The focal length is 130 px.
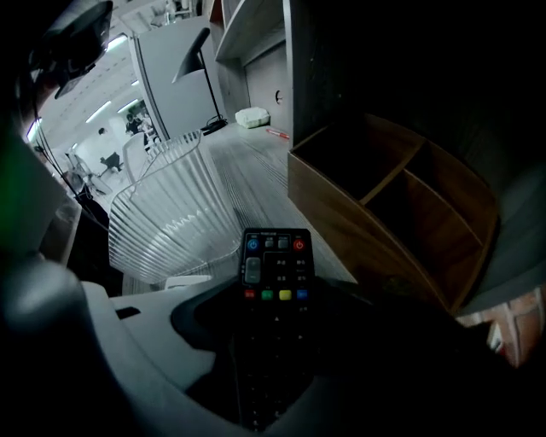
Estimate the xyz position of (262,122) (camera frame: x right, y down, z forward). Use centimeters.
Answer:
(-6.0, -39.0, 46.3)

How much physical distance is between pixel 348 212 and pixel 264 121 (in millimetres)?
550

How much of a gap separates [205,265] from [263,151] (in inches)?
11.39

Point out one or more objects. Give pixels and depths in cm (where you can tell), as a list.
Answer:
- wooden box [401,205]
- ribbed basket [170,217]
- black remote [275,255]: 8.6 cm

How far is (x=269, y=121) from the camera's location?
472 mm

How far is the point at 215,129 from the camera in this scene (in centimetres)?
51.5

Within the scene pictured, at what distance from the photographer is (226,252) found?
0.14 meters

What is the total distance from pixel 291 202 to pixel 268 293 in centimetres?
13.8

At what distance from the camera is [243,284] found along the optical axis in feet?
0.27

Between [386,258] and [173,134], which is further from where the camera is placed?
[173,134]

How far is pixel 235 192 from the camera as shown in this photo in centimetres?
21.8

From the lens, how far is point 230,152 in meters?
0.33

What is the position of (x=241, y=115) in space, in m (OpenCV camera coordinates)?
(-0.154, -0.434, 0.460)

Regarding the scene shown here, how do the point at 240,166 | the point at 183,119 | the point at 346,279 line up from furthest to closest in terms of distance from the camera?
the point at 183,119 → the point at 240,166 → the point at 346,279

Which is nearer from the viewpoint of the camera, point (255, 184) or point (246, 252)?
point (246, 252)

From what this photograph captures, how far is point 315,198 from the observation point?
131 millimetres

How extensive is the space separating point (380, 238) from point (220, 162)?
341mm

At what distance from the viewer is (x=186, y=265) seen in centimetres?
12.0
